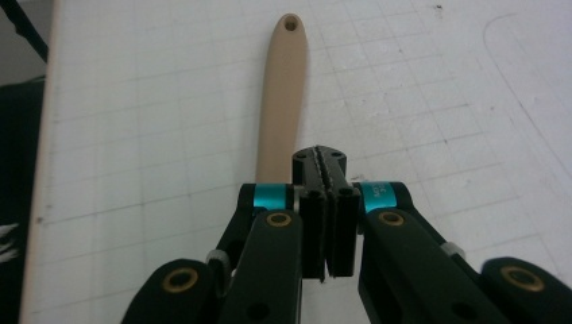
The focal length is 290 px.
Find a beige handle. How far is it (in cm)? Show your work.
Location: (285, 73)
Endpoints: (263, 96), (301, 100)
Span in the image = √((301 − 263)² + (100 − 96)²) = 38 px
Real span ≈ 2.1 cm
Distance = focal length × real span / span in the image = 290 × 2.1 / 38 = 16.0 cm
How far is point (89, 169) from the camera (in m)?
0.153
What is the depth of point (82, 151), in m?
0.157
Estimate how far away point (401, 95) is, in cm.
17.5
